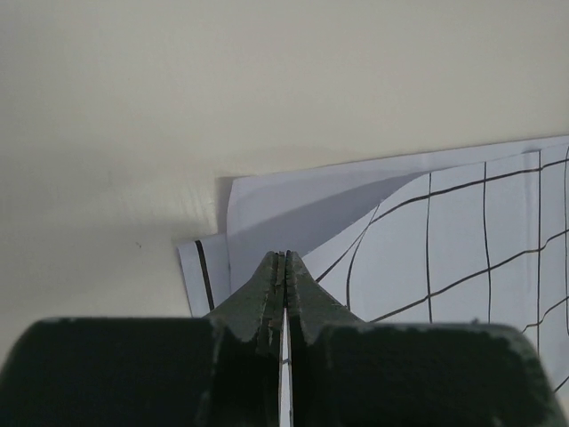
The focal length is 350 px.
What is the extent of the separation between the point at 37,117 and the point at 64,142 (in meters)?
0.013

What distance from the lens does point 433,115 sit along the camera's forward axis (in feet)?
0.880

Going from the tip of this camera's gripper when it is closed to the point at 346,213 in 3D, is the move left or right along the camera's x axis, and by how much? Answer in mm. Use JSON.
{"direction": "right", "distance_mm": 40}

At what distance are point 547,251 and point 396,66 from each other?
0.281m

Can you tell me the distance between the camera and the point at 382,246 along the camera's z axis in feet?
0.815

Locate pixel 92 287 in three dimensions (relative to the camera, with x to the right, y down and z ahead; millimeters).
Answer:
(-89, 33, 160)

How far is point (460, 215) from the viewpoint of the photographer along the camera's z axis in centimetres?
29.1

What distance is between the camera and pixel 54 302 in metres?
0.152

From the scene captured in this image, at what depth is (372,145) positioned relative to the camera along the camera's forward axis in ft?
0.785

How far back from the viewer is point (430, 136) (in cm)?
26.8

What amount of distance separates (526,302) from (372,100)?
281 mm

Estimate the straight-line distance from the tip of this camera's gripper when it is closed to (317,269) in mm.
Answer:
77

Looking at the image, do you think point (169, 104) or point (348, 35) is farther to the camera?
point (348, 35)

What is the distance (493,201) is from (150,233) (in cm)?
29.4

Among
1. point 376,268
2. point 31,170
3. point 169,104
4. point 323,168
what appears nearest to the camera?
point 31,170

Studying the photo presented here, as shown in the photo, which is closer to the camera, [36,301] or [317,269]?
[36,301]

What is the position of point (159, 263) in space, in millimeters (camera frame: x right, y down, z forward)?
(-63, 23, 174)

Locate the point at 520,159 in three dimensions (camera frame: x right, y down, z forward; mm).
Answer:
(227, -55, 332)

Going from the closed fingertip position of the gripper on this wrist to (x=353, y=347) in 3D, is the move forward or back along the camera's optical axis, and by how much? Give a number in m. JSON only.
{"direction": "back", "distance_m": 0.118}

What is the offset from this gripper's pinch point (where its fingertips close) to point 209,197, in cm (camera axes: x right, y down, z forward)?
(-4.0, -2.9, 3.5)

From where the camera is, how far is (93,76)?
6.08 inches

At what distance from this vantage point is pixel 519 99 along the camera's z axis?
32.8 cm

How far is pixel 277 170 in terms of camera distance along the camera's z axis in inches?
8.03

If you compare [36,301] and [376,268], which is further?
[376,268]

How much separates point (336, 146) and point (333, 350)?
20.3 centimetres

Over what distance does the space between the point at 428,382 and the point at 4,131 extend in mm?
175

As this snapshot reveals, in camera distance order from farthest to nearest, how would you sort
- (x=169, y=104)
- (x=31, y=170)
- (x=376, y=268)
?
(x=376, y=268) → (x=169, y=104) → (x=31, y=170)
